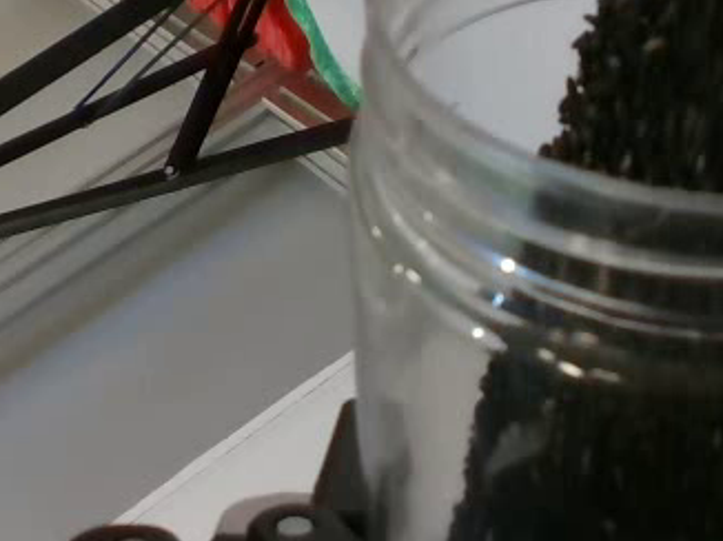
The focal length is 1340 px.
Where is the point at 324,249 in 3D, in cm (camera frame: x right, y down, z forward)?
(-2.9, -1.6, 104.5)

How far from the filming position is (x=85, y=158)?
1165mm

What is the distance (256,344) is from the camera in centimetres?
98.6

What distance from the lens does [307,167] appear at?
1125 millimetres

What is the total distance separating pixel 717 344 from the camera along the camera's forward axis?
131 mm

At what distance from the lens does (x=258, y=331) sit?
996 millimetres

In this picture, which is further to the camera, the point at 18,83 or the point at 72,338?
the point at 72,338

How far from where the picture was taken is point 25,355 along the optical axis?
1.05 m

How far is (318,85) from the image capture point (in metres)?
1.09

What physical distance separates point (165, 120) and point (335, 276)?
245 millimetres

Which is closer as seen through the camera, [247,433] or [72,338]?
[247,433]

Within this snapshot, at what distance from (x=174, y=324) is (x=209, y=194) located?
5.70 inches

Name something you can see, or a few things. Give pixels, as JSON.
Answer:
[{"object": "jar", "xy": [670, 338]}]

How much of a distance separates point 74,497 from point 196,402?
4.20 inches

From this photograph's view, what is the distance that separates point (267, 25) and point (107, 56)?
0.864 feet

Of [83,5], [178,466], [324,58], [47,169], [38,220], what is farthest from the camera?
[83,5]

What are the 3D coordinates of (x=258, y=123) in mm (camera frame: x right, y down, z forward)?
(-88, -126, 1132)

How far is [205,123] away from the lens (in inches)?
33.05
